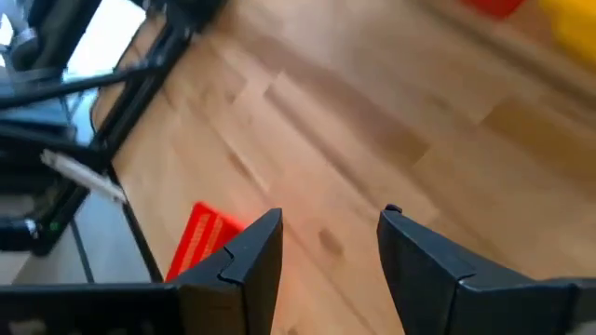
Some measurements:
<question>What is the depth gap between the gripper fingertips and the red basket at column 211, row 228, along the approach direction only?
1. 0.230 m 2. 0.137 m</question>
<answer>1</answer>
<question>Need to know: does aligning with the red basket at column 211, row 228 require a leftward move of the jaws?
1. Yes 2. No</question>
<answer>1</answer>
